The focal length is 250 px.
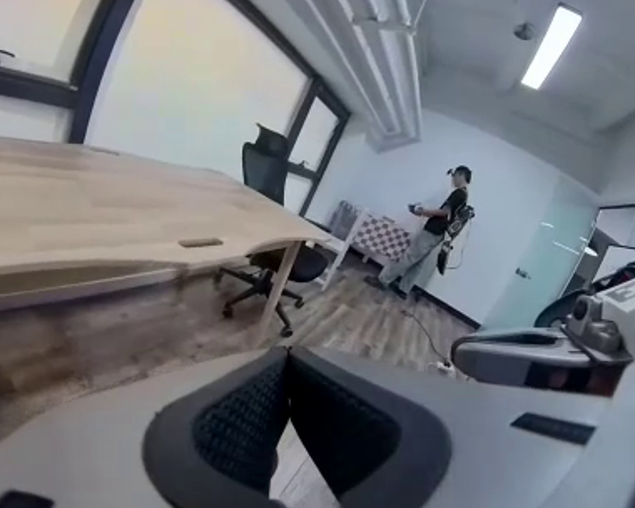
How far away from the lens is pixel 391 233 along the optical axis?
3.02 meters

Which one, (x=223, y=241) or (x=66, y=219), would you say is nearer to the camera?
(x=66, y=219)

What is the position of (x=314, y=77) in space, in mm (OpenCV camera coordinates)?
(11, -1534, 1900)

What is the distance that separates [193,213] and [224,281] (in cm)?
113.6

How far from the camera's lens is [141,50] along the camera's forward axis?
30.38 inches

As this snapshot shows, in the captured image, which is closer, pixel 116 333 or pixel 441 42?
pixel 116 333

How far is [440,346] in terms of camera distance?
2.37 metres

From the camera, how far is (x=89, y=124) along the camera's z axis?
748 mm

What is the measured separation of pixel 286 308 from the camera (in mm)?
1776

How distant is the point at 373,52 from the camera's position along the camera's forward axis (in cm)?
153.4

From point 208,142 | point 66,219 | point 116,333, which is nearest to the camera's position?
point 66,219

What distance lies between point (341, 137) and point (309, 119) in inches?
29.34

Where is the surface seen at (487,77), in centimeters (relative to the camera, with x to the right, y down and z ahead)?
(248.5, -239.8, 278.3)

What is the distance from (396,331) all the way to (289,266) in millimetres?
1588

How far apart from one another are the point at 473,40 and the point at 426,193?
204.1 cm

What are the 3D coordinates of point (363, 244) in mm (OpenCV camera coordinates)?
(544, -104, 2990)

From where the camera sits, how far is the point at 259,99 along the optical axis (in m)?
1.58

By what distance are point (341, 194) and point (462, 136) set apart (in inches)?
76.15

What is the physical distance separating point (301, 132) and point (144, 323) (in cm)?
200.7

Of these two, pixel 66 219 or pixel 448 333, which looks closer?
pixel 66 219

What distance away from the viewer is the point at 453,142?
315.0 cm

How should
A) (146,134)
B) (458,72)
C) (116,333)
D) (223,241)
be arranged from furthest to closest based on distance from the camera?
(458,72) > (146,134) > (116,333) > (223,241)

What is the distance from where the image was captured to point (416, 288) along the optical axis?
3.55m
